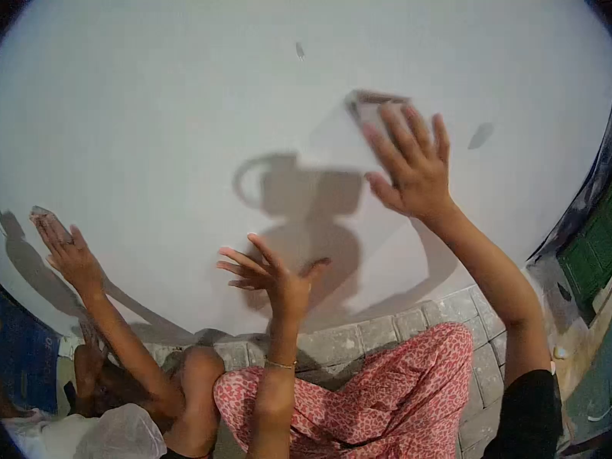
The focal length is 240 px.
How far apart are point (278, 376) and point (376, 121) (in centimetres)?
37.3

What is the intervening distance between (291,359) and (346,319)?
12.57 inches

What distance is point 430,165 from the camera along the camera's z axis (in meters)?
0.234

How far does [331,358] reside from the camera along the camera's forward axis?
585mm

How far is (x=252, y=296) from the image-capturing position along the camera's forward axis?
1.445 feet

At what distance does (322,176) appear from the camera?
0.256 m

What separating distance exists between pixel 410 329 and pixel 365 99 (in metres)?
0.656

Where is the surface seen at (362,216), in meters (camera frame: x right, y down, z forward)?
(0.077, -0.018, 0.316)

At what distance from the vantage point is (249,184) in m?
0.248

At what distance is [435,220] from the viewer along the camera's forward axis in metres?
0.270

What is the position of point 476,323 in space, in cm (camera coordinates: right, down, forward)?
(57.4, 31.6, 59.2)

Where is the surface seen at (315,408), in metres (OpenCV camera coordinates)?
(0.019, 0.349, 0.359)

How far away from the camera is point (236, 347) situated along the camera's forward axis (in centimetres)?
60.3

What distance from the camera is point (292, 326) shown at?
1.099 ft

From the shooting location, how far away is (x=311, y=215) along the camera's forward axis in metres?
0.299
